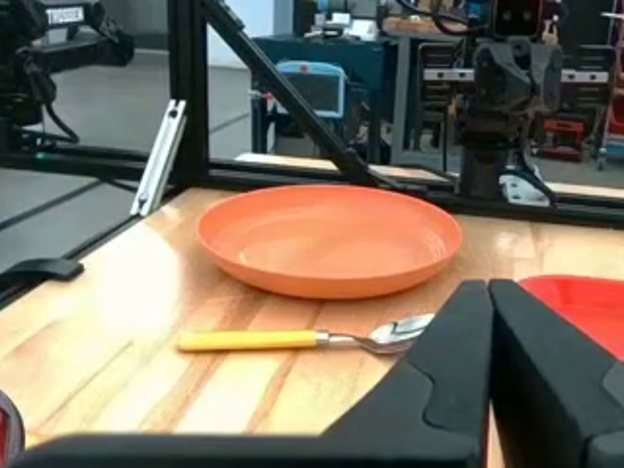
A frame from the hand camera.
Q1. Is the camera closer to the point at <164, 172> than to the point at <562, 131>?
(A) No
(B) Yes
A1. (B)

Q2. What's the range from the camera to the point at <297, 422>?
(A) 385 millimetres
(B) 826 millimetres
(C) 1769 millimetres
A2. (A)

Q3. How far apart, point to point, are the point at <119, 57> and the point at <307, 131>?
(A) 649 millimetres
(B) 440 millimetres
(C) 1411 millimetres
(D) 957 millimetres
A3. (B)

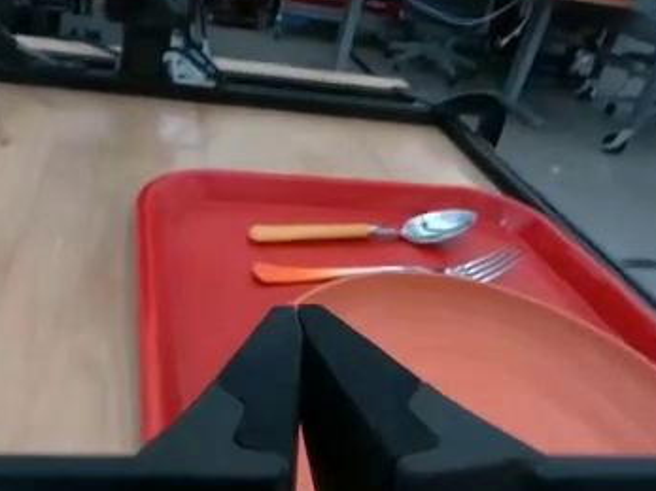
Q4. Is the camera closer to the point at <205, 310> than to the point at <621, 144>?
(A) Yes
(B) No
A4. (A)

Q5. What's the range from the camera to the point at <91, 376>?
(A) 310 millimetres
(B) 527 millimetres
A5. (A)

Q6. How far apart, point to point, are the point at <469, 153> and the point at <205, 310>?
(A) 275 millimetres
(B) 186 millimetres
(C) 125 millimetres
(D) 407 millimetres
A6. (D)

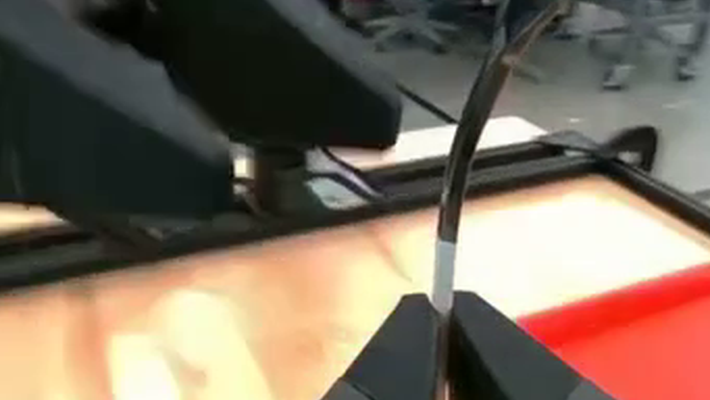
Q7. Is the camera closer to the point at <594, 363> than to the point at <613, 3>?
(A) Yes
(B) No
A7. (A)

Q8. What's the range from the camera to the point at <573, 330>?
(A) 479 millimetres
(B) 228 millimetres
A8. (A)

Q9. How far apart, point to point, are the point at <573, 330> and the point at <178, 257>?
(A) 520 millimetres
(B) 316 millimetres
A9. (B)

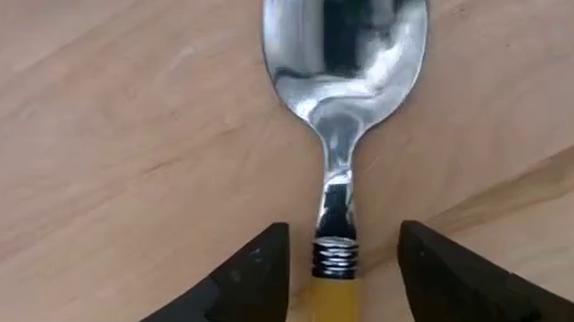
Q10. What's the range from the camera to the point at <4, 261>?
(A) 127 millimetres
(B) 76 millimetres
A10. (A)

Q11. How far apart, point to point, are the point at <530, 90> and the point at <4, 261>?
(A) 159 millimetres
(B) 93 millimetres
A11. (A)

